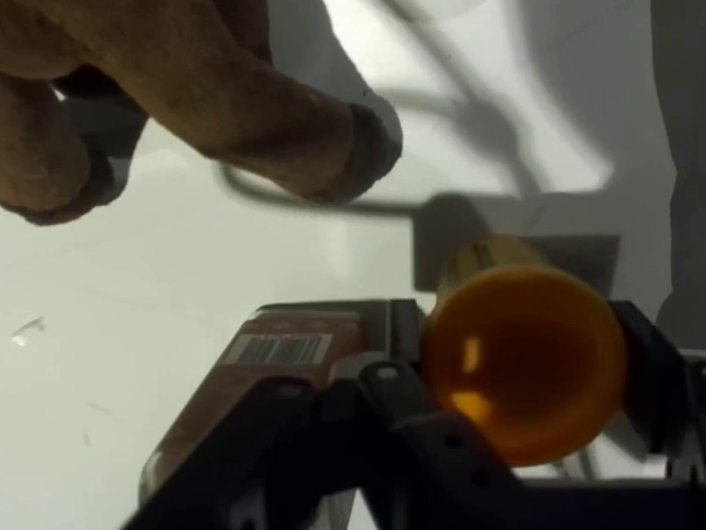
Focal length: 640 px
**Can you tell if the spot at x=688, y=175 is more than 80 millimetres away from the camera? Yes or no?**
Yes.

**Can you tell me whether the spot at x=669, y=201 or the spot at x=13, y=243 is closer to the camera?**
The spot at x=669, y=201.

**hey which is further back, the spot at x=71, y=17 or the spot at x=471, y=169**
The spot at x=471, y=169.

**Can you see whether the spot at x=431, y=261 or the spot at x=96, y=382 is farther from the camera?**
The spot at x=96, y=382.

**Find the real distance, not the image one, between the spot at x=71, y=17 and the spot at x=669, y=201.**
160 millimetres.

